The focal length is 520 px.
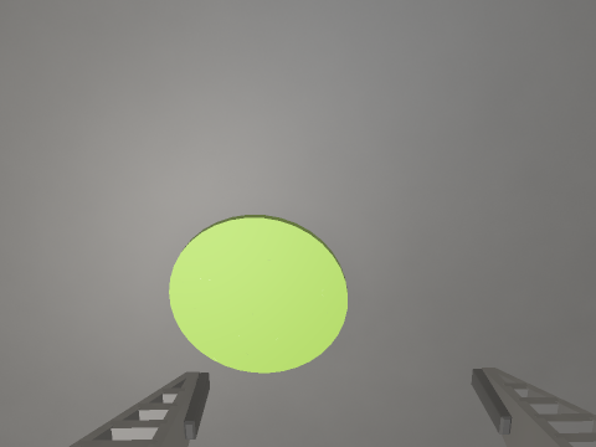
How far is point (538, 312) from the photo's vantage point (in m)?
0.259

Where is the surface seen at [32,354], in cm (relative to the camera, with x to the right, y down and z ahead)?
(-14.5, 7.2, 28.3)

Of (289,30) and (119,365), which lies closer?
(289,30)

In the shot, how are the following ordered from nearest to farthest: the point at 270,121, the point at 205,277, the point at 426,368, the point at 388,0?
the point at 388,0 → the point at 270,121 → the point at 205,277 → the point at 426,368

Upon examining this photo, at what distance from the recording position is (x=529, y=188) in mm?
234

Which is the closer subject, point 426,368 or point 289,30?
point 289,30

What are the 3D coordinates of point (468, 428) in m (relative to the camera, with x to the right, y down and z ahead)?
(0.096, 0.116, 0.290)

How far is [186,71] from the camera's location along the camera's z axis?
22.1 cm

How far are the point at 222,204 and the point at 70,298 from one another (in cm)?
9.9

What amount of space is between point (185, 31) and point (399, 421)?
0.757ft

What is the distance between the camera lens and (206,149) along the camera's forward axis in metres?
0.234

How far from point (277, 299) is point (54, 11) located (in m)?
0.161

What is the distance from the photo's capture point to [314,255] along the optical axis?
0.813ft

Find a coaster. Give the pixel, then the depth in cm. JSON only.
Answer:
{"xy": [258, 293], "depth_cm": 25.7}

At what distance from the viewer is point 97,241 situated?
0.836 ft

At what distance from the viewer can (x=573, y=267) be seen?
0.249 meters

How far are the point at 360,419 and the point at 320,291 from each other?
0.289ft

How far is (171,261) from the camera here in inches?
10.12
